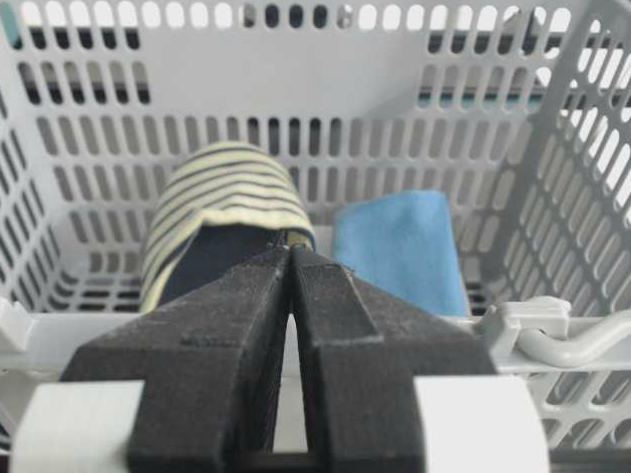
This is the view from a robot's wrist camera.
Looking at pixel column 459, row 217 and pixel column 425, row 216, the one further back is pixel column 459, row 217.
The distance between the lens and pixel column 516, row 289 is 53.1 cm.
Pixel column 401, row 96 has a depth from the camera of 45.9 cm.
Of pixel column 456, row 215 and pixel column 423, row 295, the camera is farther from pixel column 456, row 215.
